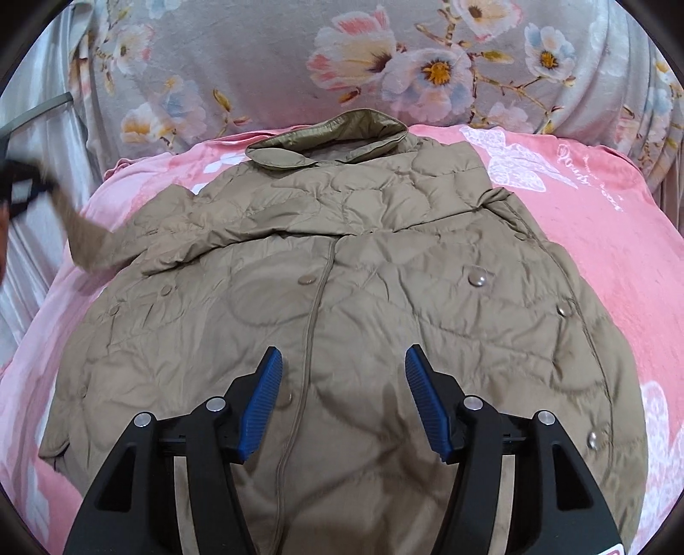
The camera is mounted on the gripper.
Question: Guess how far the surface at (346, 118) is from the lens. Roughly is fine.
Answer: 14 in

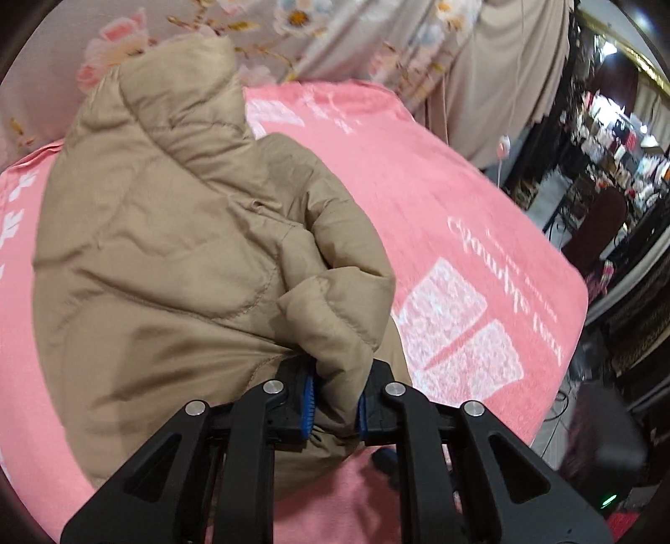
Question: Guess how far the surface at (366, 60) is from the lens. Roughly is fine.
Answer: 24 in

